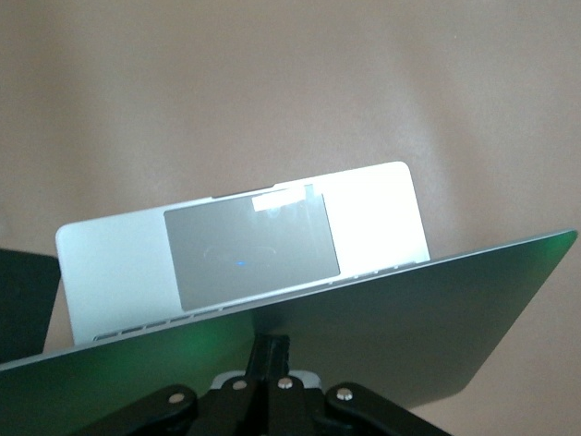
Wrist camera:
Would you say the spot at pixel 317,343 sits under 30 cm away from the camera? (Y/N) Y
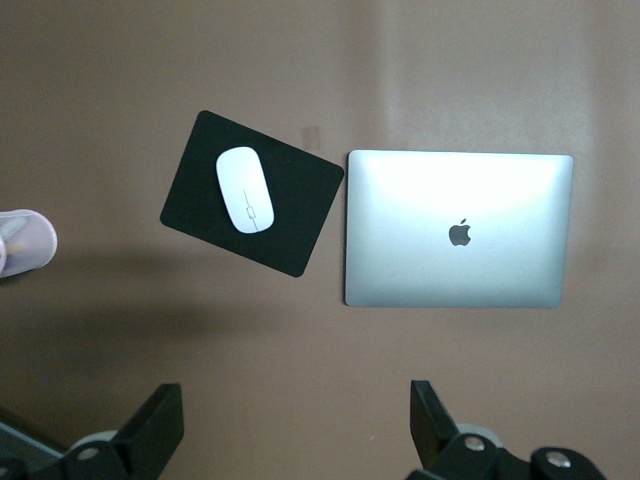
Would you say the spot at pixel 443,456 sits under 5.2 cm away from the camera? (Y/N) N
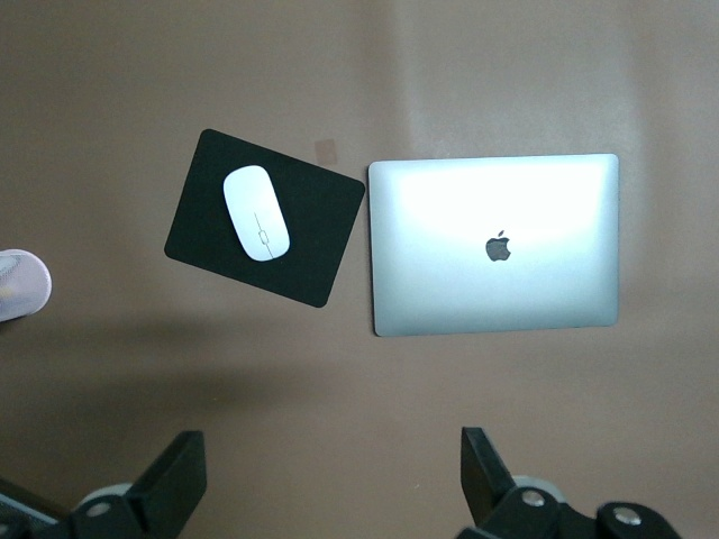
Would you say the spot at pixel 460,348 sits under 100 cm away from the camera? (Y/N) Y
